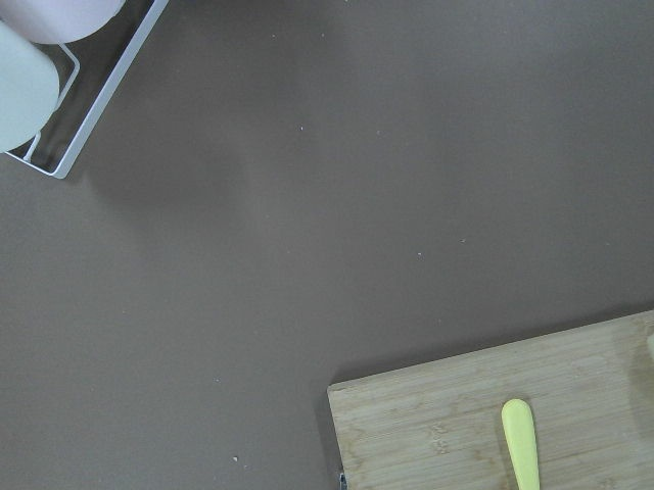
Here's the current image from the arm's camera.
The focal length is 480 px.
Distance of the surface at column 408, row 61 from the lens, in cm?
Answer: 38.4 cm
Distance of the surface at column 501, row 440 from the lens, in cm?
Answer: 35.0 cm
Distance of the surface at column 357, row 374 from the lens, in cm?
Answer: 36.5 cm
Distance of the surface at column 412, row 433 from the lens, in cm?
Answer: 34.9 cm
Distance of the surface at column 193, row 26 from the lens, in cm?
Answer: 38.3 cm
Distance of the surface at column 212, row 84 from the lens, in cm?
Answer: 38.0 cm
